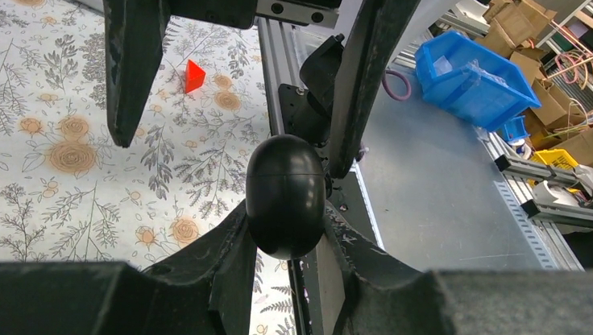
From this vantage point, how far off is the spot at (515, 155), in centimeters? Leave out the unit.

77.7

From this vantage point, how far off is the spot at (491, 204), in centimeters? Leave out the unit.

63.8

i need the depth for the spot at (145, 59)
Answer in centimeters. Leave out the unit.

12.7

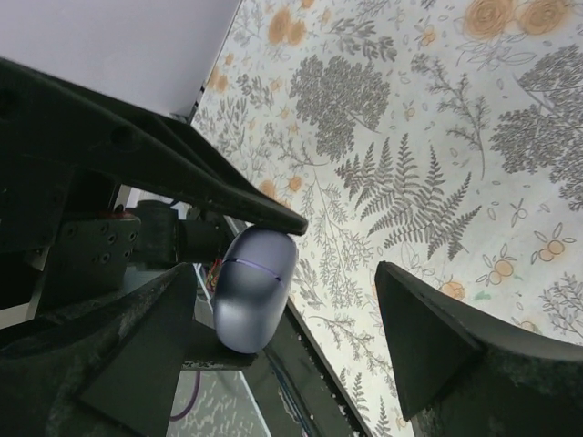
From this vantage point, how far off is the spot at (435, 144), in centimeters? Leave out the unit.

33.5

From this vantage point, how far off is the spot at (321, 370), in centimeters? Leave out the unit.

41.6

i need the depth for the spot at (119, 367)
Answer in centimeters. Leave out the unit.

8.2

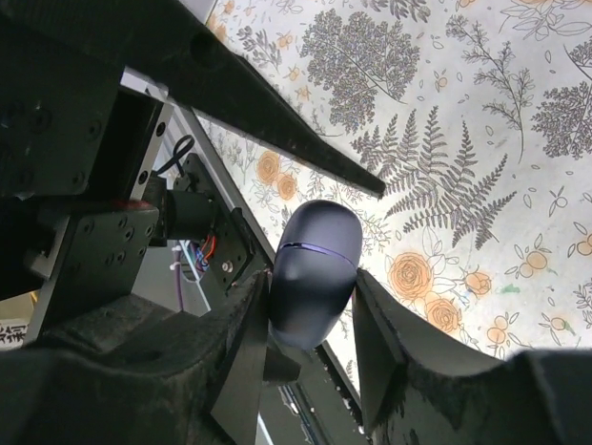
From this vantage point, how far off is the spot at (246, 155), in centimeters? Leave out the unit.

50.9

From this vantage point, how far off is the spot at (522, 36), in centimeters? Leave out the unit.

28.5

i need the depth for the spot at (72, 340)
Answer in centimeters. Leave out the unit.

13.3

